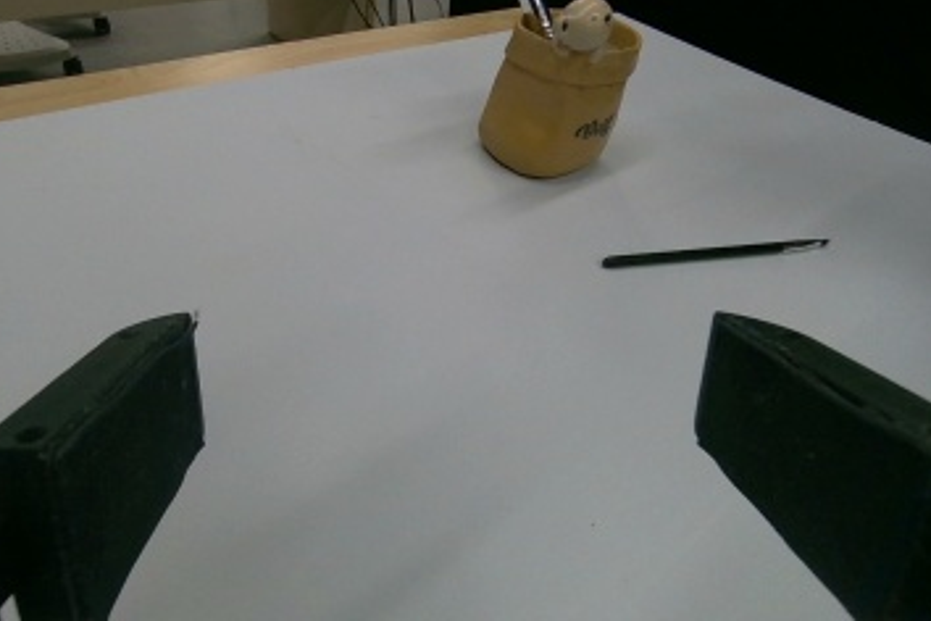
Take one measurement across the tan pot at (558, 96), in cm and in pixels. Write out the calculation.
Real span: about 7.4 cm
Edge pixels: (497, 71), (616, 113)
Span in pixels = sqrt((616 - 497)^2 + (113 - 71)^2) = 126 px
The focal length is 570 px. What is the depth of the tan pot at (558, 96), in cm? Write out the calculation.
Distance = focal length * real span / span in pixels = 570 * 7.4 / 126 = 33.5 cm
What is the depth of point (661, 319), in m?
0.272
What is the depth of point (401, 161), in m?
0.352
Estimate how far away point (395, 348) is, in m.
0.243
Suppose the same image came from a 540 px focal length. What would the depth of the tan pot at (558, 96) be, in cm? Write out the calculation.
Distance = focal length * real span / span in pixels = 540 * 7.4 / 126 = 31.7 cm
